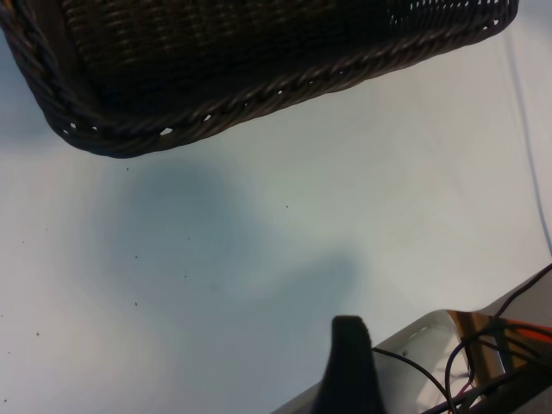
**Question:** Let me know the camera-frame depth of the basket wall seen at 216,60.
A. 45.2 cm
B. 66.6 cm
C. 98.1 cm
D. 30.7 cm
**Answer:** D

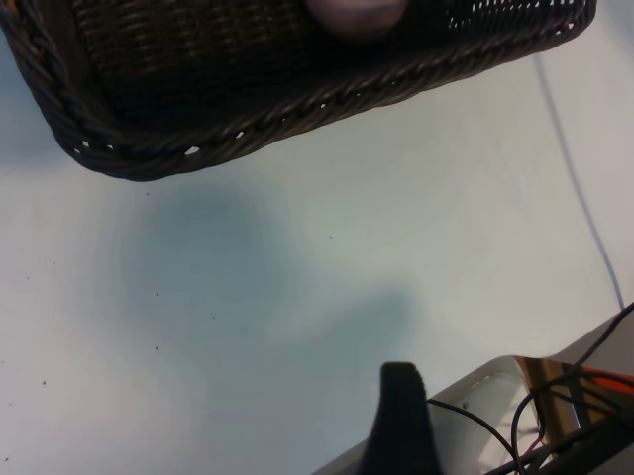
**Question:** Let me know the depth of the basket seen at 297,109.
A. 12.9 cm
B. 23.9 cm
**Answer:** B

